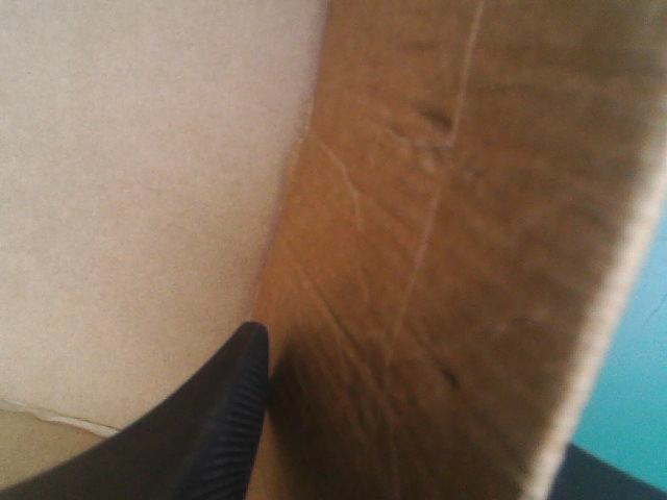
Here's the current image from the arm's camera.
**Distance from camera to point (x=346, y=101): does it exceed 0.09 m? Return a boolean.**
true

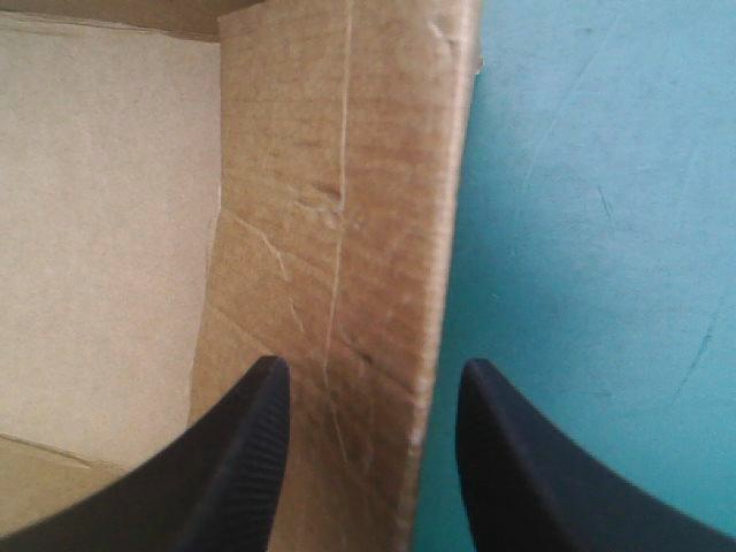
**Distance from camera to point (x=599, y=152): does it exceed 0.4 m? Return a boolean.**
false

